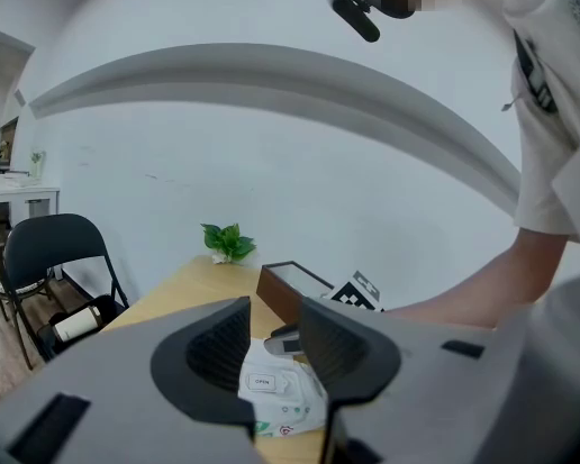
Prompt: From where this photo was taken, how far away is the spot at (x=174, y=74)?
Response: Around 0.483m.

Prompt: How far is the spot at (x=151, y=88) from where the picture was taken?
Response: Around 0.492m.

Prompt: Report the point-to-point distance between the spot at (x=345, y=251) and the spot at (x=174, y=74).
Response: Around 1.103m.

Prompt: Less than 0.3m from the camera: is that where the spot at (x=388, y=216) is?
Response: No.

Prompt: Please report the distance between the lens and the spot at (x=292, y=201).
Response: Around 0.613m.

